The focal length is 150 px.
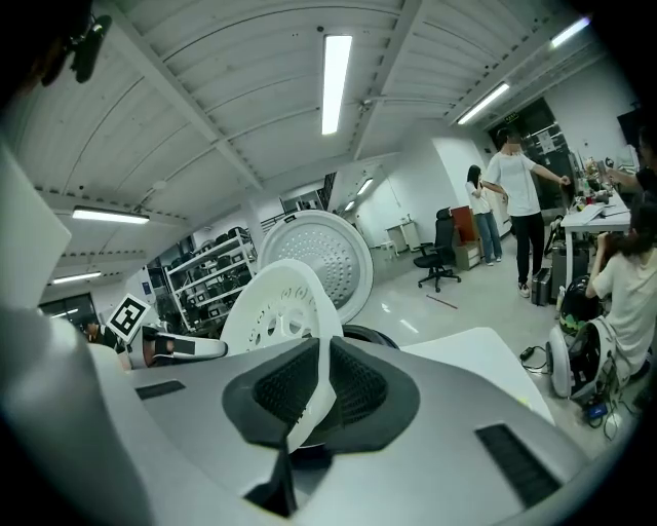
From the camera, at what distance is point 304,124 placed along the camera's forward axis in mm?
1790

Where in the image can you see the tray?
[275, 303]

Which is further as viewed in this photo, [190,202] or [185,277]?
[185,277]

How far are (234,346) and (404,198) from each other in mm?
4283

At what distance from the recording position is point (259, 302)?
20.7 cm

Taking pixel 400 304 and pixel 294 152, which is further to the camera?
pixel 294 152

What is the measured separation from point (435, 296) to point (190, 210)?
181.63 inches

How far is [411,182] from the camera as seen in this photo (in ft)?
10.135

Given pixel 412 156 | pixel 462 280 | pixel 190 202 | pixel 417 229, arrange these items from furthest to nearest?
pixel 417 229 > pixel 412 156 > pixel 190 202 > pixel 462 280

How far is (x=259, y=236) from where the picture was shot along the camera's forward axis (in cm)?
296.6

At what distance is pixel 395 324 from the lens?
170.1 centimetres

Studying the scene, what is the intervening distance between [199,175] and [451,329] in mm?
3774

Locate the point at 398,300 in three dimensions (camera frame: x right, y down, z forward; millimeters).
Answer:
(1095, 607, 2158)

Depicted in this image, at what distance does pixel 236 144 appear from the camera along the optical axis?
64.67 inches

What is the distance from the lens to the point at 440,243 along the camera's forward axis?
205.2cm

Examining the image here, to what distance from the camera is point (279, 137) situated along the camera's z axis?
73.45 inches

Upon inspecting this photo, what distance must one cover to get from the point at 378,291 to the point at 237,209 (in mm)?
3355

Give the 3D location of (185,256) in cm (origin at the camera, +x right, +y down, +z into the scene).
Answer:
(-291.8, -7.6, 258.0)
